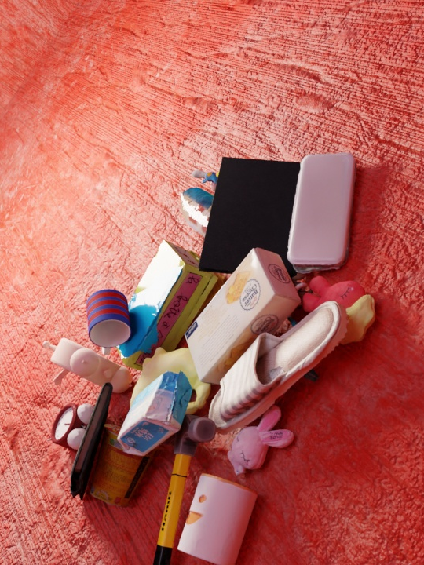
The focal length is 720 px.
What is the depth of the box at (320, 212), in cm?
114.4
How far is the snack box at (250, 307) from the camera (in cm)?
112.4
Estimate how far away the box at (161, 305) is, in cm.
130.2
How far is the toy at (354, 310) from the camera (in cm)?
103.3
